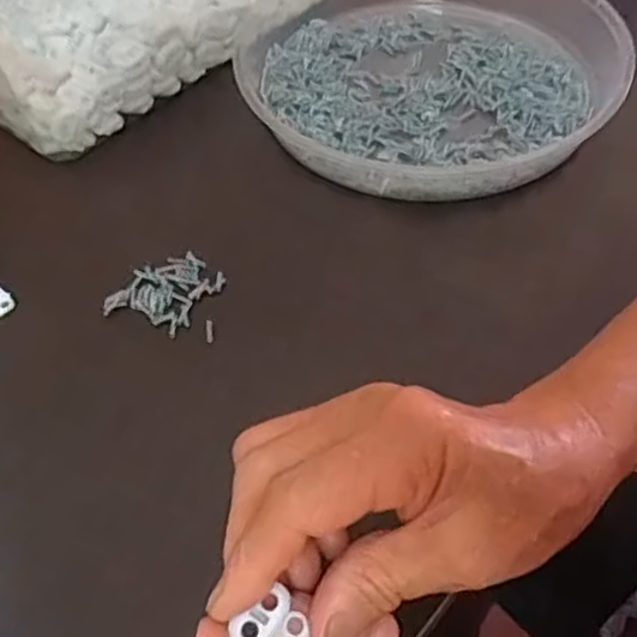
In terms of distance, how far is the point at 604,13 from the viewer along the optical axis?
1.531 feet

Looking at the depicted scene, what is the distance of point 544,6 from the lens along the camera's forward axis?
0.51 metres

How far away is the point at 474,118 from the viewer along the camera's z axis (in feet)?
1.52

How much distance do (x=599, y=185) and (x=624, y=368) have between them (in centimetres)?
19.4

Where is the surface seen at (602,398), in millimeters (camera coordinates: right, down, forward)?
(99, 28, 261)

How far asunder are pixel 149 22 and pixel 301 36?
4.23 inches

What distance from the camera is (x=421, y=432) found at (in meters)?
0.22

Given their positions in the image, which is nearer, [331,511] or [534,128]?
[331,511]

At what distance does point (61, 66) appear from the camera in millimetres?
453

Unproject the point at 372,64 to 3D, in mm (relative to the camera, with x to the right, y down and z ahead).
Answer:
(36, -171, 503)

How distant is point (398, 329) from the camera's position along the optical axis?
0.39 m

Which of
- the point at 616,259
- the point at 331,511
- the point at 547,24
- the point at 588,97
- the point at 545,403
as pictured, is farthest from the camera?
the point at 547,24

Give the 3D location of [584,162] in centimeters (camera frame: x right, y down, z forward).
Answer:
(15.6, -9.1, 43.8)

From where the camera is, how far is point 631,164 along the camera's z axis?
44.6cm

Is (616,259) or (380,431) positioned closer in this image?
(380,431)

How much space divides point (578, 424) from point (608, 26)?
0.32m

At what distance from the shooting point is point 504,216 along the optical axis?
0.42 meters

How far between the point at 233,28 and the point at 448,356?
0.901ft

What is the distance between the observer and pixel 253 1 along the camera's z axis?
51.2 cm

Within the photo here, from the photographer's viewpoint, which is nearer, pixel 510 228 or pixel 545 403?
pixel 545 403

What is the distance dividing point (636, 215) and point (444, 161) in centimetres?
11.3

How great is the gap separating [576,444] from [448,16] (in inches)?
15.21

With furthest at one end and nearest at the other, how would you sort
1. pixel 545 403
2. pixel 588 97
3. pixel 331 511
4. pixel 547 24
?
pixel 547 24 > pixel 588 97 > pixel 545 403 > pixel 331 511
